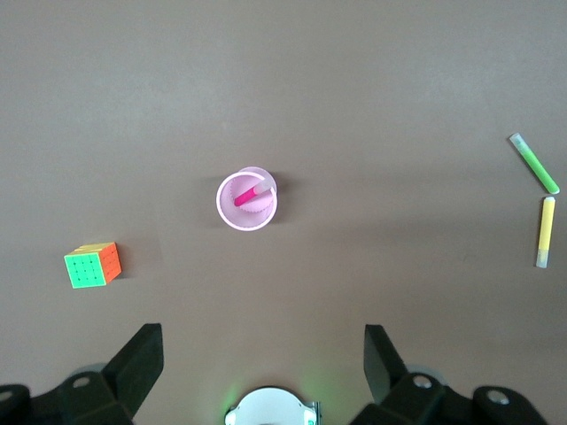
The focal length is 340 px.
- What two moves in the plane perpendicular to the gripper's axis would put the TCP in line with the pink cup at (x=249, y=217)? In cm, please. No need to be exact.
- Left 5 cm, then up 2 cm.
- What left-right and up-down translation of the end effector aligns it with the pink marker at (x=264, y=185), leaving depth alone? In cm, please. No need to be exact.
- Left 2 cm, then up 8 cm.
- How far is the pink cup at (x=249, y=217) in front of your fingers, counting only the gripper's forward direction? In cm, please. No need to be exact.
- 42 cm.
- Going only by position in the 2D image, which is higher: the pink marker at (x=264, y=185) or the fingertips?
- The pink marker at (x=264, y=185).
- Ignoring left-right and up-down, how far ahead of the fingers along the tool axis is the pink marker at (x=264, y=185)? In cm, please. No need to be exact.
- 34 cm.
